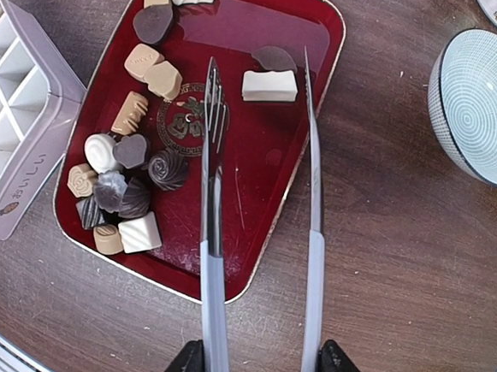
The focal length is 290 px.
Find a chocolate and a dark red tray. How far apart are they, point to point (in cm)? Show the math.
Chocolate: at (168, 167), depth ≈ 18.7 cm
Dark red tray: at (266, 140), depth ≈ 20.3 cm
Gap across the image ≈ 6.9 cm
Depth gap = 20.3 − 18.7 = 1.6 cm
Total distance = √(gap across the image² + depth gap²) = √(6.9² + 1.6²) = 7.1 cm
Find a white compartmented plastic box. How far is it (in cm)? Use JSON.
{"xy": [31, 93], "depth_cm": 16.7}
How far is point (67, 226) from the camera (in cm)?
19.6
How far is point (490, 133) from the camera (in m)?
0.18
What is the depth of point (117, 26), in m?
0.18
